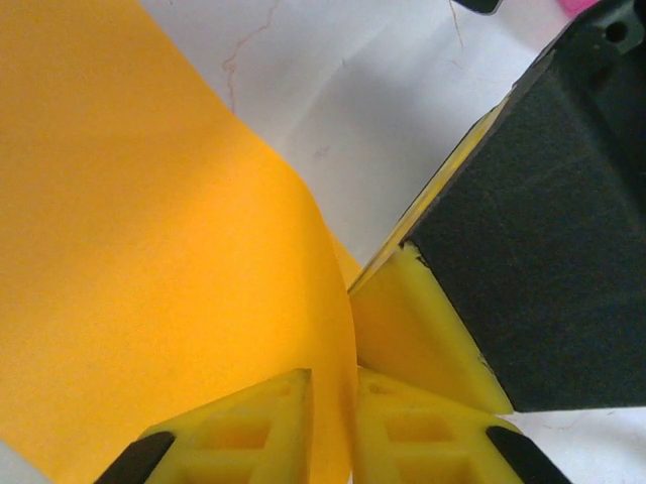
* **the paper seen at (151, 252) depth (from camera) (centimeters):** 10.9
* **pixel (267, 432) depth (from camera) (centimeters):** 6.9
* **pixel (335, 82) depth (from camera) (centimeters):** 14.1
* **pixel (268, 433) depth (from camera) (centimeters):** 6.7
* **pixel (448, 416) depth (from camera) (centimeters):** 6.9
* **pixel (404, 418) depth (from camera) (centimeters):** 7.1
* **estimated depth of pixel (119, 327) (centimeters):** 10.4
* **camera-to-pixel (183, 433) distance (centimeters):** 6.4
